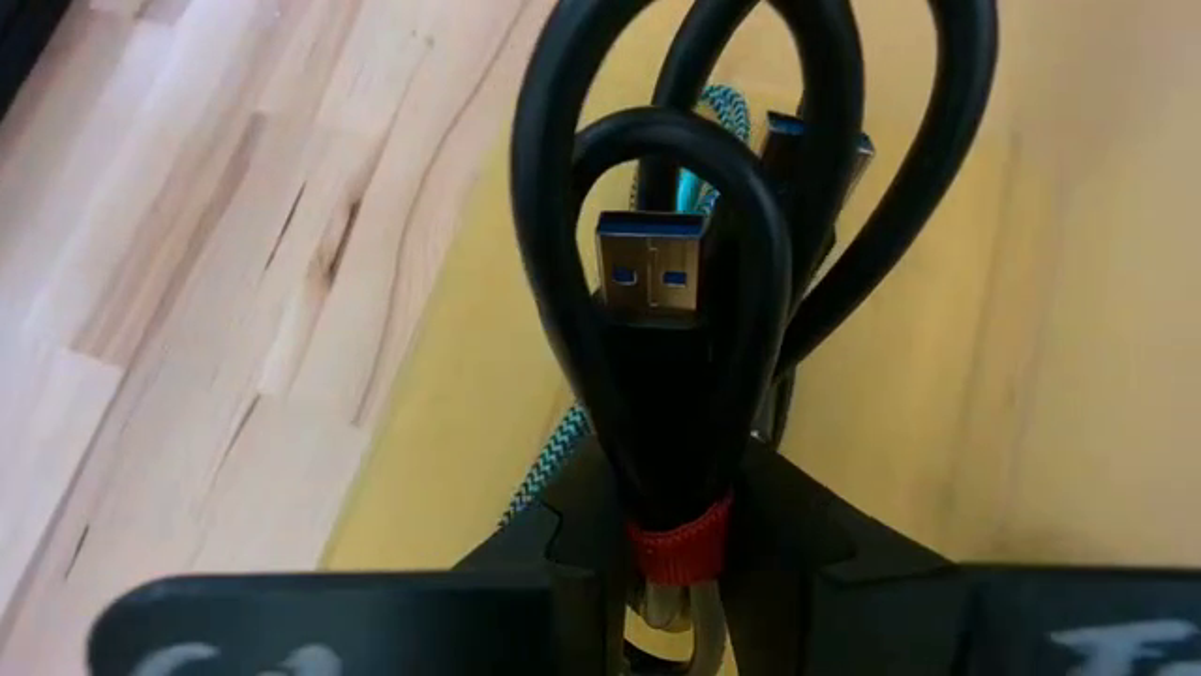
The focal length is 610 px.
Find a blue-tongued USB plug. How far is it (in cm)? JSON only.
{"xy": [653, 269], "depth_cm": 8.0}
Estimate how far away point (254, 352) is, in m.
0.18
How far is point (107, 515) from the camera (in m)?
0.17
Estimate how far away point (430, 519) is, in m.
0.16
